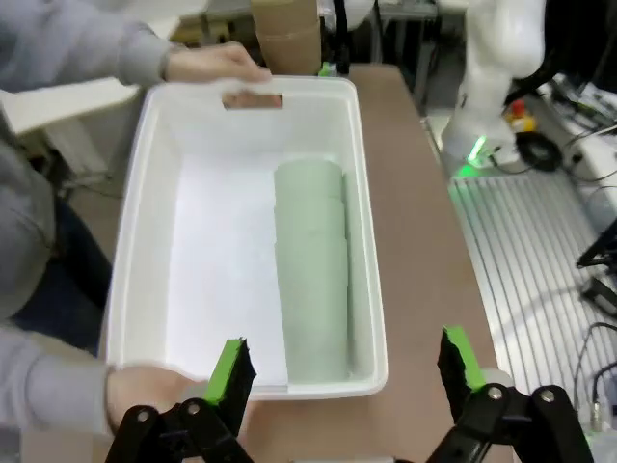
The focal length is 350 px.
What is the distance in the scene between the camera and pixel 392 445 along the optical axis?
1.305 ft

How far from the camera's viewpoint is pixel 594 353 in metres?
0.547

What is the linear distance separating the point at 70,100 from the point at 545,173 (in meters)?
1.464

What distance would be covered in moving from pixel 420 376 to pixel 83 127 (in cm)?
209.4

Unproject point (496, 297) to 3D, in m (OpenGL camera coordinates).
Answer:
(0.370, -0.097, -0.644)

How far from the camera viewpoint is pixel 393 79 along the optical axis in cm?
80.1

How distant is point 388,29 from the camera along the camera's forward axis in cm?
179.8

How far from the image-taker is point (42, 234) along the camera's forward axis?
49.7cm

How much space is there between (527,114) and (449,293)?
708 mm

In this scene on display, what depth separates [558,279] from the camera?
2.144ft

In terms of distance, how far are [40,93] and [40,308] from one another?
38.35 inches

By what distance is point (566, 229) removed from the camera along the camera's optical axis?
0.722 m

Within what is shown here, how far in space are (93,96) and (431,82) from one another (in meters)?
2.374

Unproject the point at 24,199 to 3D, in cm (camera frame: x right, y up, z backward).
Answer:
(-49.1, 8.6, -43.7)

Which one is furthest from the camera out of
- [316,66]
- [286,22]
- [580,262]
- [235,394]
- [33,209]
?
[580,262]

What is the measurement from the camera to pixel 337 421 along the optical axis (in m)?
0.418

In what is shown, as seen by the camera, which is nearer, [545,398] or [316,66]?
[545,398]

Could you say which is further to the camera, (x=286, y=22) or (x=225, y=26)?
(x=225, y=26)

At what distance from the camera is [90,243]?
715 millimetres

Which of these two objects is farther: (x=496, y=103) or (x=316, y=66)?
(x=496, y=103)

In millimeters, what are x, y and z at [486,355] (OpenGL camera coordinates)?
(250, -155, -454)

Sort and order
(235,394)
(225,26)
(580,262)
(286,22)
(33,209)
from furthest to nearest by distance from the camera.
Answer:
1. (225,26)
2. (580,262)
3. (33,209)
4. (286,22)
5. (235,394)

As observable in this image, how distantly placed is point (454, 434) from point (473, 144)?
832mm
